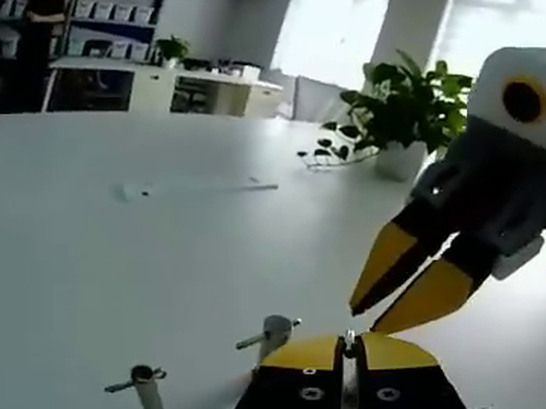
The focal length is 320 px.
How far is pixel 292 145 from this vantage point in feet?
3.129

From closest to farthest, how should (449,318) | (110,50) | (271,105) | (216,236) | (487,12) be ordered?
(449,318) → (216,236) → (487,12) → (271,105) → (110,50)

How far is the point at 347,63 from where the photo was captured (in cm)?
321.6

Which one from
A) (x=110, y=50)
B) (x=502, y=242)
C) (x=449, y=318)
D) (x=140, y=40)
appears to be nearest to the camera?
(x=502, y=242)

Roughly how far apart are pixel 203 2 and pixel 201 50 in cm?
87.5

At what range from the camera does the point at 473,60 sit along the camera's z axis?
2.090 m

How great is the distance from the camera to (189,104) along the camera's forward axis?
12.985 feet

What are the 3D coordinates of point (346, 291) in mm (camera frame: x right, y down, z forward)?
(82, 101, 358)

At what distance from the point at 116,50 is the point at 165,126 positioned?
4224 millimetres

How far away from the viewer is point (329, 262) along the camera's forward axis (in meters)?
0.411

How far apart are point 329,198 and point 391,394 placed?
56.0cm

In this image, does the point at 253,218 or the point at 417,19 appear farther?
the point at 417,19

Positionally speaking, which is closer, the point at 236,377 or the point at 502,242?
the point at 502,242

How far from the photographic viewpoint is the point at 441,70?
74.3 centimetres

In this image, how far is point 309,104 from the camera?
5.686ft

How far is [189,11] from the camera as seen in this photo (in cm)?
459.3

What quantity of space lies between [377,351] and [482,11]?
3022 millimetres

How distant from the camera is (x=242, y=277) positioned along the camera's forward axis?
1.153 ft

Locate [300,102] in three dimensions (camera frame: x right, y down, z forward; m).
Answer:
(0.138, -0.556, 1.701)

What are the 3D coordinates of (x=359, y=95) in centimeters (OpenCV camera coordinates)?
(22.4, -29.4, 80.4)

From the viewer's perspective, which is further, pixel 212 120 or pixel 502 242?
pixel 212 120

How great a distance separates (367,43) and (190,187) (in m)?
3.152

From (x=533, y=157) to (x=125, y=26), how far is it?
17.587 feet
